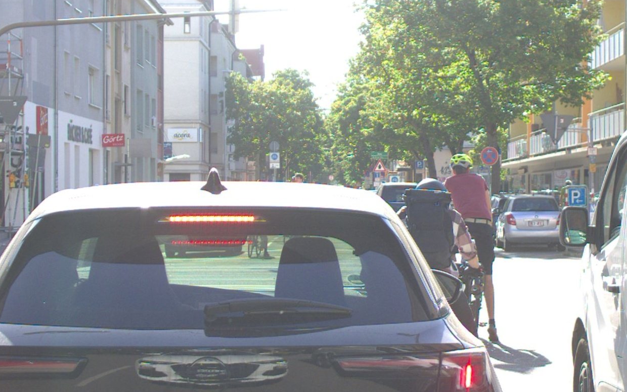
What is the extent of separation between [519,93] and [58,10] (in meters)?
16.2

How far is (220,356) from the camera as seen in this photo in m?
4.64

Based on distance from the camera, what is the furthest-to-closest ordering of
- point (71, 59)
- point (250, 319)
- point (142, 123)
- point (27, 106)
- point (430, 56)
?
point (142, 123), point (430, 56), point (71, 59), point (27, 106), point (250, 319)

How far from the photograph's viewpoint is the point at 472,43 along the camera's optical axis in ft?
174

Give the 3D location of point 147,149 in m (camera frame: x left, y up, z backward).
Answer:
(6.81, 1.87, -71.28)

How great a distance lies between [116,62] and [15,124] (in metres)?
16.1

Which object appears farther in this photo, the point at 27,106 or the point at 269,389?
the point at 27,106

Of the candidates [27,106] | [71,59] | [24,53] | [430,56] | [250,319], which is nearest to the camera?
[250,319]

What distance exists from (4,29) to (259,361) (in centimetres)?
4358

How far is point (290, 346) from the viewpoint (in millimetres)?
4701

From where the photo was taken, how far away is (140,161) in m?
67.3

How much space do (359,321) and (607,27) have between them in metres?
53.6

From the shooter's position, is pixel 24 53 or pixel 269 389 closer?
pixel 269 389

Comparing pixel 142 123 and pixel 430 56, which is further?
pixel 142 123

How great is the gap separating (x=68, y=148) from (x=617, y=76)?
62.6 ft

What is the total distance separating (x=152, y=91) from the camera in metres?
77.1

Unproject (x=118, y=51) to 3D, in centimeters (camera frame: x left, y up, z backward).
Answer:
(709, 520, -6304)

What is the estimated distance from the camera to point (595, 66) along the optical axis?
56820 mm

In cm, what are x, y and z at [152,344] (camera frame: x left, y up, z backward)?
(44, -41, -476)

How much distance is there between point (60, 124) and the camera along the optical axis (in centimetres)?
4914

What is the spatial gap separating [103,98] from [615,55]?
19.8 m

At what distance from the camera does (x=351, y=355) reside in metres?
4.71

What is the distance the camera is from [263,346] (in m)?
4.69
